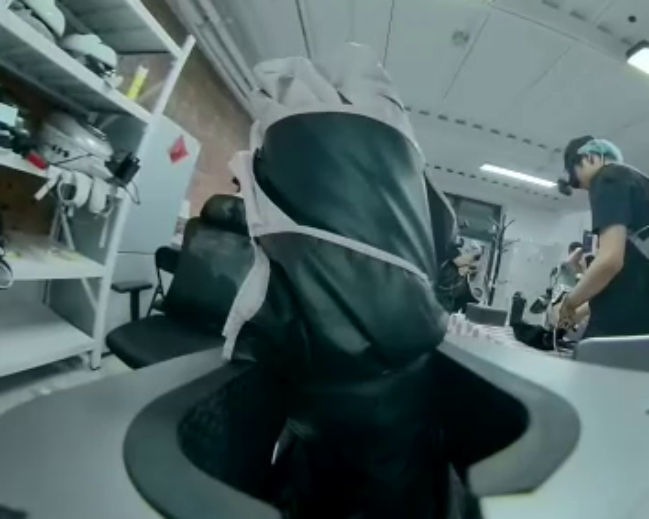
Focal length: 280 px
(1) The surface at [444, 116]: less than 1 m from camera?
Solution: Nope
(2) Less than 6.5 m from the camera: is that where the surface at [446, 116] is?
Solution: Yep
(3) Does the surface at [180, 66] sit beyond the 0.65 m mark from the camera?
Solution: Yep
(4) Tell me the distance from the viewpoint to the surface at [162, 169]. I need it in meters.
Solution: 1.56
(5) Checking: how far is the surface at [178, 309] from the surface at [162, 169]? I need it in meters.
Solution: 0.85
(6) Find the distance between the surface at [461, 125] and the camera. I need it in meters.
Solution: 2.93
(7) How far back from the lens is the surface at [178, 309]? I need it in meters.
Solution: 1.42
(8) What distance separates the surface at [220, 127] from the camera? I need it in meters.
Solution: 2.97
